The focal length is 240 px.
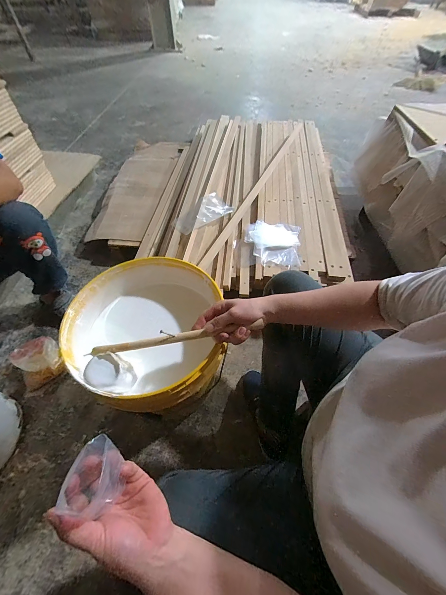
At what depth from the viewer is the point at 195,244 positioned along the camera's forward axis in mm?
797

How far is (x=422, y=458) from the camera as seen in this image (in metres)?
0.199

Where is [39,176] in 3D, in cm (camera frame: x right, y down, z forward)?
(-78.1, -51.5, 103.3)

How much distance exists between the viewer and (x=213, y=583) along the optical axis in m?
0.242

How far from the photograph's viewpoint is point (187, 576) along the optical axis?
9.34 inches

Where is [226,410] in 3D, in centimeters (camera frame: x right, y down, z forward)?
(0.9, 33.5, 71.9)

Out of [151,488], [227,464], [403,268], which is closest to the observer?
[151,488]

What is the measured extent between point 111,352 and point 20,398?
1.902ft

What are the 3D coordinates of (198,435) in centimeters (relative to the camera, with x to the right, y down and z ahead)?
(-6.9, 38.6, 68.1)

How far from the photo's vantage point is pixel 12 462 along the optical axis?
0.646 meters

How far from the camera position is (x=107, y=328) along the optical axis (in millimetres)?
568

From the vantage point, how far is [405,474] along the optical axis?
0.664 ft

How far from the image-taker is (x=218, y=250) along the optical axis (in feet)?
2.557

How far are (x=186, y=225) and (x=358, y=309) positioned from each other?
0.615 metres

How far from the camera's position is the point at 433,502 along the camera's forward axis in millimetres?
177

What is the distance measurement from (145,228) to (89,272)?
30.3 centimetres

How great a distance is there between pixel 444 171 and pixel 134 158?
4.781 ft

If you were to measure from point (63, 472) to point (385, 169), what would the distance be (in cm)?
158.3

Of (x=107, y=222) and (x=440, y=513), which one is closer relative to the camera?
(x=440, y=513)

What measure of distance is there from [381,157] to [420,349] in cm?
113.2

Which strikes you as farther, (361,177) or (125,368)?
(361,177)

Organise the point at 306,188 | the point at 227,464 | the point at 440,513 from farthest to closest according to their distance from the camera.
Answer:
the point at 306,188 → the point at 227,464 → the point at 440,513

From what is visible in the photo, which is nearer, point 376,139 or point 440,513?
point 440,513
